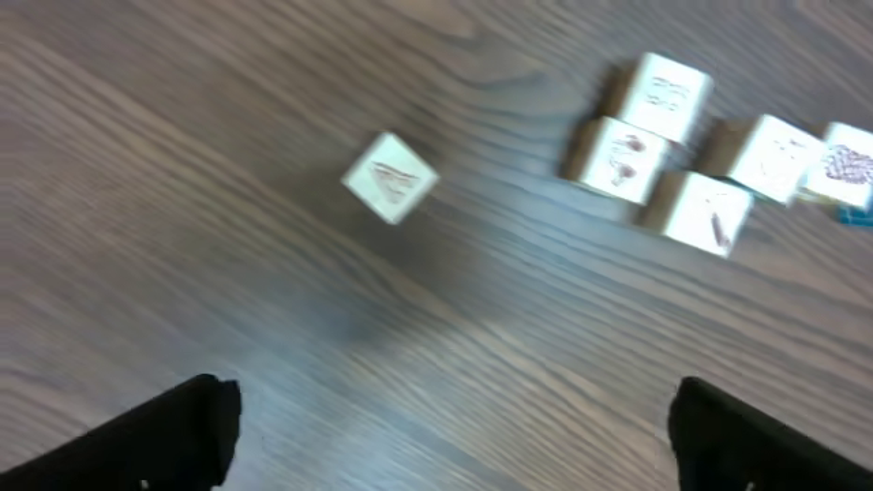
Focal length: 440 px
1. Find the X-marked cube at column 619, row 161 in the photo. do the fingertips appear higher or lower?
lower
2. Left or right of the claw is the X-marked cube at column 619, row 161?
right
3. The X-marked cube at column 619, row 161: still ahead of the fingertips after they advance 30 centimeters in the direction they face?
no
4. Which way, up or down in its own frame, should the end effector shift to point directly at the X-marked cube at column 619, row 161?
up
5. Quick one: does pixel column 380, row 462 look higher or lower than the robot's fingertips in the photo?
lower
